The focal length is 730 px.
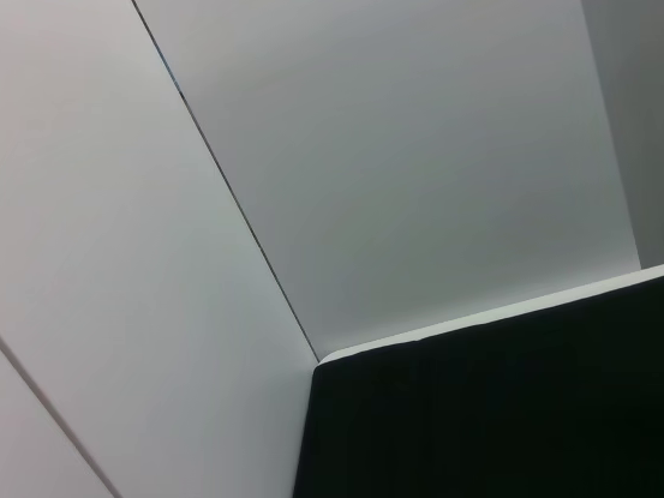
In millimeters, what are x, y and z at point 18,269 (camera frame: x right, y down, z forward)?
(-192, 13, 450)

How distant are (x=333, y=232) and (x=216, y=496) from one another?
339mm

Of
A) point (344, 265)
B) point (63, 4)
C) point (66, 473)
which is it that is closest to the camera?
point (66, 473)

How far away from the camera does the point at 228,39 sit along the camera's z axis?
0.721 m

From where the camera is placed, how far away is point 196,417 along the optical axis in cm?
61.2

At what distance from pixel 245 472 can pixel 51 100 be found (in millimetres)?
363

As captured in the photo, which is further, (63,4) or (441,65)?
(441,65)

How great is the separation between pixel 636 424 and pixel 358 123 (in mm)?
394

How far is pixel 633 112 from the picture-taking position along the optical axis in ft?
2.498

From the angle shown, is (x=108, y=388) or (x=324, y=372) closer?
(x=108, y=388)

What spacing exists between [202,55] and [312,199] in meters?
0.194

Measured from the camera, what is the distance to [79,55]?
584 millimetres

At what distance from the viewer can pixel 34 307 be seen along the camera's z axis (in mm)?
455

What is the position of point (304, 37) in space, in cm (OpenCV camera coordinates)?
(-2.7, -20.6, 72.2)

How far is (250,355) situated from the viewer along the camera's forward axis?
750 mm

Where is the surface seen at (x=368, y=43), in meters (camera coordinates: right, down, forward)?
(0.035, -0.201, 0.725)

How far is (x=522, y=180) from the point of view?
0.799m

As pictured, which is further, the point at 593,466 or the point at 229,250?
the point at 229,250

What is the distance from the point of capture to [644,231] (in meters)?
0.826

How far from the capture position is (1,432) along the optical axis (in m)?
0.402

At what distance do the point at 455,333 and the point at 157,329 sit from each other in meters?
0.395

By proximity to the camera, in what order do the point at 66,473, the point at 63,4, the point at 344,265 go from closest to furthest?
the point at 66,473, the point at 63,4, the point at 344,265

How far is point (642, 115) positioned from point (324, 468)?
1.603 ft
